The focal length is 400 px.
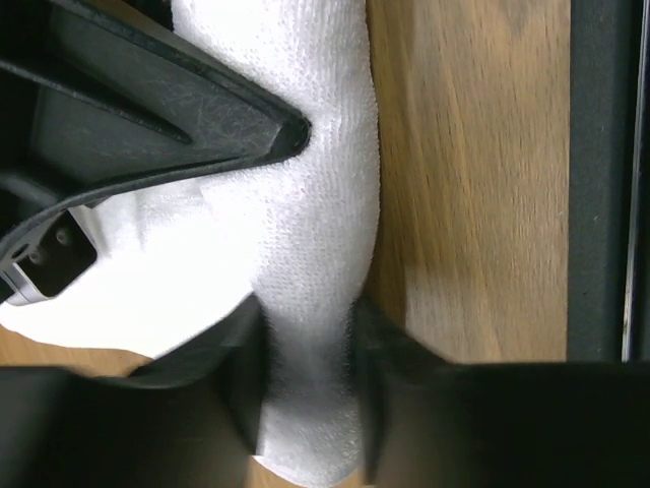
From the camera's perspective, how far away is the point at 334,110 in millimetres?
123

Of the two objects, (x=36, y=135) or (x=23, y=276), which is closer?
(x=36, y=135)

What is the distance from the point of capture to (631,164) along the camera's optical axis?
126mm

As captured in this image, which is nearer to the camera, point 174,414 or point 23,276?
point 174,414

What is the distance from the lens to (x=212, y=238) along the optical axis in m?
0.188

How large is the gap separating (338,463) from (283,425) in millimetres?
28

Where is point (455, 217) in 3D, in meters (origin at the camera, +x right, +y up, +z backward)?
(0.048, 0.012, -0.151)

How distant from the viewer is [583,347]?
0.149 metres

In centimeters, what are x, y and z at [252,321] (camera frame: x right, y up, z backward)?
(-2.0, -1.9, -10.5)

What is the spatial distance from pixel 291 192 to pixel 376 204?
0.034m

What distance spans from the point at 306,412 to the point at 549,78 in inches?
5.53

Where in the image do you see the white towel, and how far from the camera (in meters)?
(334, 101), 0.122 meters

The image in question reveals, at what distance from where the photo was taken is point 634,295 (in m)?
0.138

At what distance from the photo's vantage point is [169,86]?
0.112 meters

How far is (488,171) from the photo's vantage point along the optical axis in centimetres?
14.1

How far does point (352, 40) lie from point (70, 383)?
119 millimetres

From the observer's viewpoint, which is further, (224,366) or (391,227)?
(391,227)

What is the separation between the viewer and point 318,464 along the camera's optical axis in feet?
0.496
